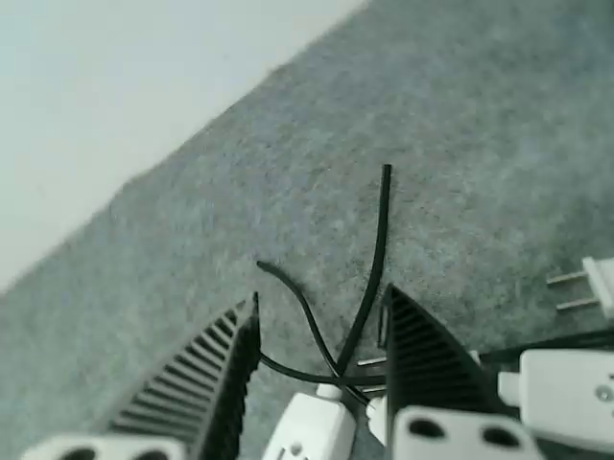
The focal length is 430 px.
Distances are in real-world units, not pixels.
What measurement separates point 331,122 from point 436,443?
1.027 ft

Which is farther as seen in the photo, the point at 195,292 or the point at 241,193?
the point at 241,193

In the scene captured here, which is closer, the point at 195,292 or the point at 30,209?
the point at 195,292

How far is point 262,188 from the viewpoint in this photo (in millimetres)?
346

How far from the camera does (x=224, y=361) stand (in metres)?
0.095

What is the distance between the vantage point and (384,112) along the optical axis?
332 mm

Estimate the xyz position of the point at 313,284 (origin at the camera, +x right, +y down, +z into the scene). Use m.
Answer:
(0.005, 0.032, 0.260)

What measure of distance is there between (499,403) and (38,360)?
37.9 centimetres

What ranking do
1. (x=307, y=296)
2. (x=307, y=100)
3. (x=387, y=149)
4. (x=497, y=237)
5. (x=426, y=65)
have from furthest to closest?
(x=307, y=100) → (x=426, y=65) → (x=387, y=149) → (x=307, y=296) → (x=497, y=237)

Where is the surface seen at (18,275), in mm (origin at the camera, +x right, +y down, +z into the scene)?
(-303, 47, 459)

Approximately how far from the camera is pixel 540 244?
20.6 cm

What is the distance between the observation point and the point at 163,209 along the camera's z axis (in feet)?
1.310

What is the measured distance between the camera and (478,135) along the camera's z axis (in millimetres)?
271

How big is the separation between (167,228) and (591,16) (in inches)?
14.03

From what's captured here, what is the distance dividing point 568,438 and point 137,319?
0.907ft

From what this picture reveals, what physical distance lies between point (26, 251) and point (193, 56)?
265mm

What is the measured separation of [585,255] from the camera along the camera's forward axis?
19.3 centimetres

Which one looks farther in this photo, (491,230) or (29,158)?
(29,158)

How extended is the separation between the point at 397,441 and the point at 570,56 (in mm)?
299

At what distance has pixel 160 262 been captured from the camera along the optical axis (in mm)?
351

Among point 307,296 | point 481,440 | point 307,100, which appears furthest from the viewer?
point 307,100

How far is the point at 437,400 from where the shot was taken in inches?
3.16

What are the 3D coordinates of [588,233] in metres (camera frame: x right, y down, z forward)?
(0.130, 0.001, 0.198)
